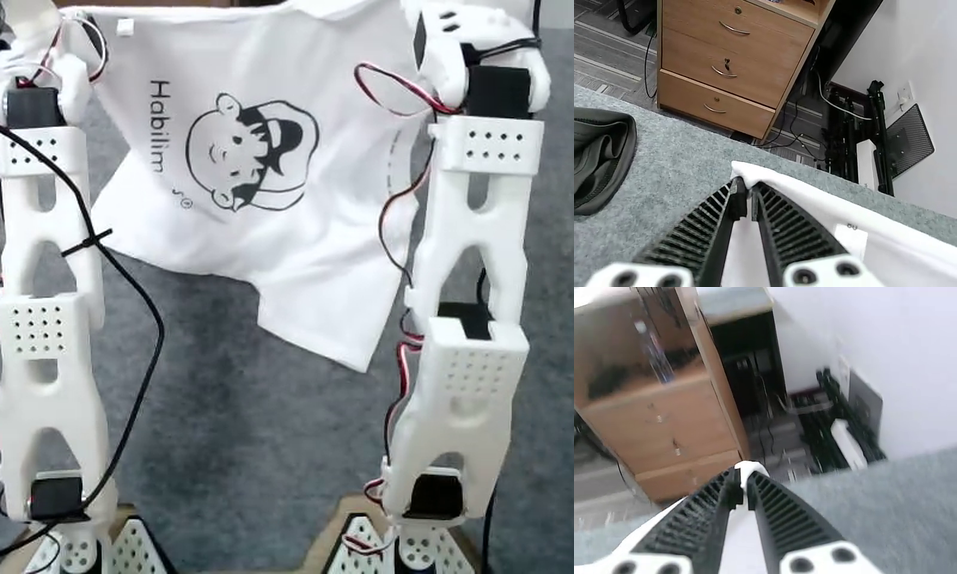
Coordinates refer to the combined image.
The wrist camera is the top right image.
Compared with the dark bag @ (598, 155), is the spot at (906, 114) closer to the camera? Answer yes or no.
no

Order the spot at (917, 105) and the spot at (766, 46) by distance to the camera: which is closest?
the spot at (766, 46)

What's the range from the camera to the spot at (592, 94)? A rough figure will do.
12 in

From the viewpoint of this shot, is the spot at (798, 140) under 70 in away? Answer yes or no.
yes

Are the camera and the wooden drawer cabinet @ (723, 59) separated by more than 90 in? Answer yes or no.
no

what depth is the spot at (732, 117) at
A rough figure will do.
45 in

